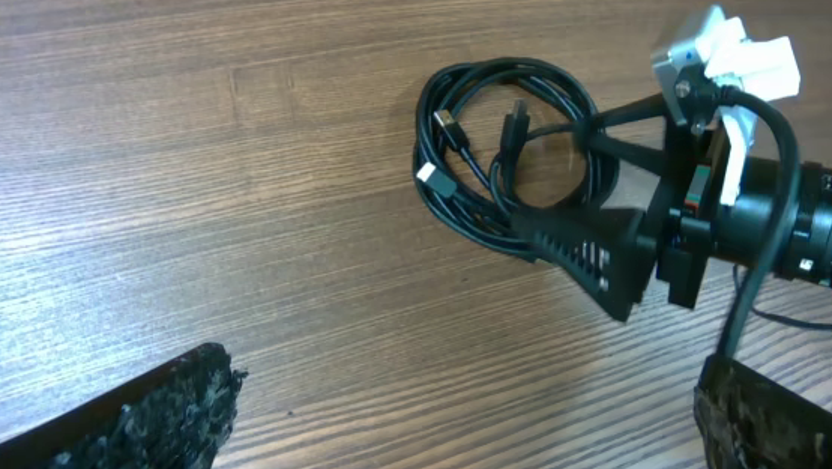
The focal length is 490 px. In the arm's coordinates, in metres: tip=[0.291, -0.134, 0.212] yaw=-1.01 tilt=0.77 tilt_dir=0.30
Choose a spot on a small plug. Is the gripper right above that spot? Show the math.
Small plug: pixel (515, 119)
Going straight down, the gripper lands at: (382, 349)
Gap right in the picture ~ 0.085 m
Gap up in the picture ~ 0.159 m
Picture right, in the arm's axes = (cos(yaw), sin(yaw)) = (cos(-1.01), sin(-1.01)) = (0.532, -0.847)
Picture up, in the arm's axes = (-sin(yaw), cos(yaw)) = (0.847, 0.532)
Move = gap right * picture right + gap up * picture up = 0.085 * (0.532, -0.847) + 0.159 * (0.847, 0.532) = (0.180, 0.013) m
Goal = tip + move = (0.291, -0.134) + (0.180, 0.013) = (0.471, -0.121) m
Length of the move = sqrt(0.180**2 + 0.013**2) = 0.180 m
Lined up (within 0.02 m)? 0.180 >= 0.02, so no
